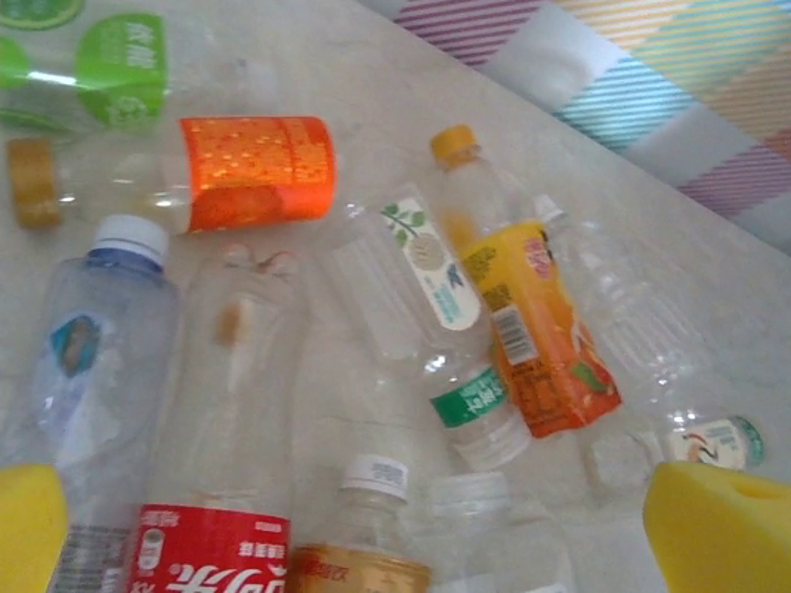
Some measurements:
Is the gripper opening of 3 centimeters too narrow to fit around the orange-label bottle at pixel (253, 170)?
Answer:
Yes.
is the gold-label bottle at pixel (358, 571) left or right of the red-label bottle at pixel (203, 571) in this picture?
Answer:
Right.
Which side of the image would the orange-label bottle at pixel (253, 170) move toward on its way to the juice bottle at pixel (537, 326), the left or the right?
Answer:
Right.
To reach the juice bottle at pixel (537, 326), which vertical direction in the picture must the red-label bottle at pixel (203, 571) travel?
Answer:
Up.
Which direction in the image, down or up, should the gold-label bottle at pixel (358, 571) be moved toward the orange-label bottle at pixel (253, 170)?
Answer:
Up.
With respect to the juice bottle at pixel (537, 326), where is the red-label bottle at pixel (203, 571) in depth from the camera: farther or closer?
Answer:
Closer.
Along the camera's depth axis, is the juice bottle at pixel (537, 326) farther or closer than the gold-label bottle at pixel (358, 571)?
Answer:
Farther.
